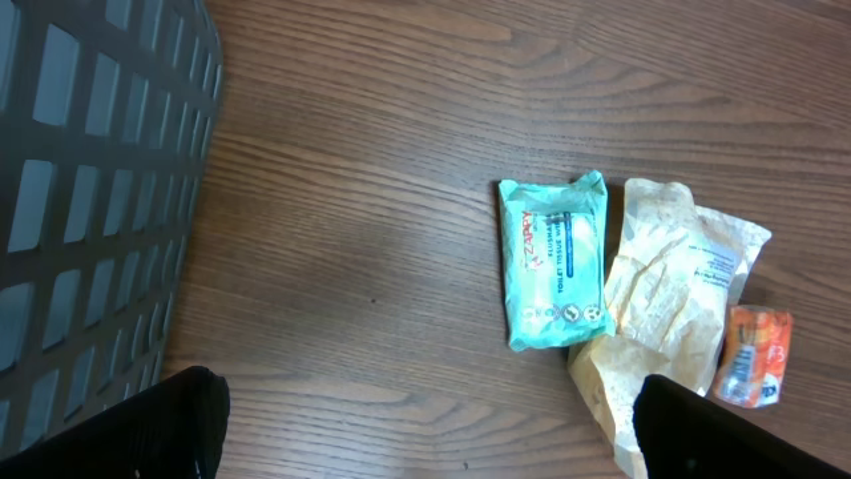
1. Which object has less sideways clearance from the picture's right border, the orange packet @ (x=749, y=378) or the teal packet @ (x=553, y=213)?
the orange packet
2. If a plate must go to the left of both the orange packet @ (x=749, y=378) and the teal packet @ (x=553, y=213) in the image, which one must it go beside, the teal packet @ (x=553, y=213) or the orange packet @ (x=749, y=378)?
the teal packet
